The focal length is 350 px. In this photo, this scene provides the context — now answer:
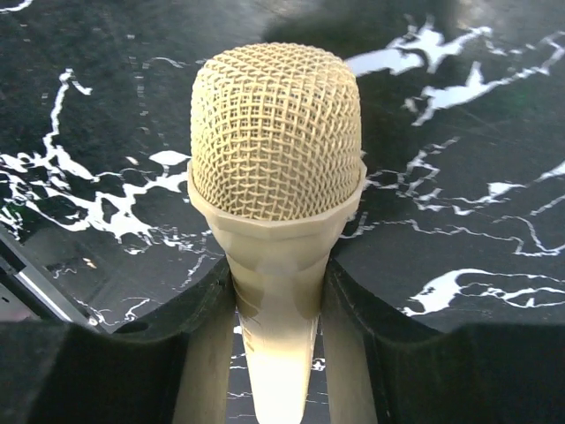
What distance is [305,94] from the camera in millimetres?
76

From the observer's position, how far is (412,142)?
0.111 m

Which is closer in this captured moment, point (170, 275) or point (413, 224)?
point (413, 224)

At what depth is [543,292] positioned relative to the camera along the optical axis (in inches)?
5.29

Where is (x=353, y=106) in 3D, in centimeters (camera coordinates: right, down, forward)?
(1.7, -2.6, 8.4)

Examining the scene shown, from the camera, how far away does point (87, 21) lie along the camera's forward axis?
114mm

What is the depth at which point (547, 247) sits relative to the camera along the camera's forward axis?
12.2 cm

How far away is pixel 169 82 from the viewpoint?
0.394 ft

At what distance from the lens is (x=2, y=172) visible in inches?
6.93

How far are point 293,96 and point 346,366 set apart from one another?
0.203ft

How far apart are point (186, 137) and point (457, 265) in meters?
0.118

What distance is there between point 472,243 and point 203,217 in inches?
4.39

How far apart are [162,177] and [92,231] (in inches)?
2.75

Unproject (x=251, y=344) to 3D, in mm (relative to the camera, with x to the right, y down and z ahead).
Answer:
(-14, 55, 147)

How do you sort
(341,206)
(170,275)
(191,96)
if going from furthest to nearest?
(170,275) > (191,96) > (341,206)

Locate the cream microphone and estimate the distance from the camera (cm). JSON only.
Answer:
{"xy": [275, 132], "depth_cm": 7.8}

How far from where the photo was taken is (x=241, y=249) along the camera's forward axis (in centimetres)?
9.6

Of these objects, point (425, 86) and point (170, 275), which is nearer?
point (425, 86)
